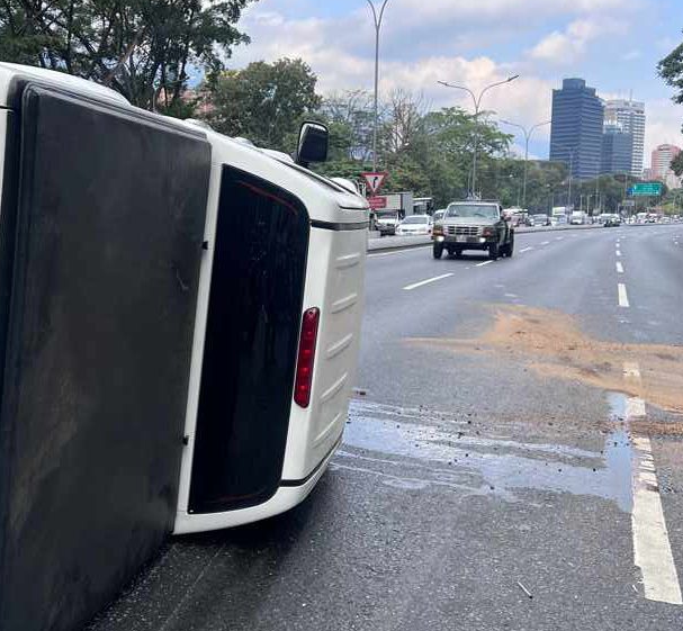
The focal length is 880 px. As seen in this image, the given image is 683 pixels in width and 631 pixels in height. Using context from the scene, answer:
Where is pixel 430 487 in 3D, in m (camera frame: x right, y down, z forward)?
(0.47, 0.92, 4.72)

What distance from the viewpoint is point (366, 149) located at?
74624 millimetres

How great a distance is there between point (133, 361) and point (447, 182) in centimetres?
7882

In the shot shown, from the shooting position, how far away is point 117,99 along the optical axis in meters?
2.85

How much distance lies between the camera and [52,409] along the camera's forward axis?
2.38 metres

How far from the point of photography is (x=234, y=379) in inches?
136

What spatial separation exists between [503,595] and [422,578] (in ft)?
1.08

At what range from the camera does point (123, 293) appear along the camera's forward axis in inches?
106

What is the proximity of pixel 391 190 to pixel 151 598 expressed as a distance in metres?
70.1

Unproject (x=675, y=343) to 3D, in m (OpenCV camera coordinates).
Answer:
(3.87, 0.33, 10.28)

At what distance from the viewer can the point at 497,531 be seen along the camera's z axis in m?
4.11

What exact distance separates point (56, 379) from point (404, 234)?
43468mm

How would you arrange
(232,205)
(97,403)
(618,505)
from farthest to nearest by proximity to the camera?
(618,505), (232,205), (97,403)

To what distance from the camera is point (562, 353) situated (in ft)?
30.4

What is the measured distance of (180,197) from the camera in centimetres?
299

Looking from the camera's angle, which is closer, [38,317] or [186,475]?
[38,317]

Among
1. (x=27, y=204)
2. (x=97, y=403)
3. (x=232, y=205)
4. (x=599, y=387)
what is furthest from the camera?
(x=599, y=387)

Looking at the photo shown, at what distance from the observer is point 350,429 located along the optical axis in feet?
19.4

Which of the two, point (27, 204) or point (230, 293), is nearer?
point (27, 204)

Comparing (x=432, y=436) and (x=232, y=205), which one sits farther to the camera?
(x=432, y=436)

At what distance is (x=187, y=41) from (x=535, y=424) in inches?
995

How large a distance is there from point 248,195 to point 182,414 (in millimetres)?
871

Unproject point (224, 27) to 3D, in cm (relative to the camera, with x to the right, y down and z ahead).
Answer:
(-387, -951, 2901)
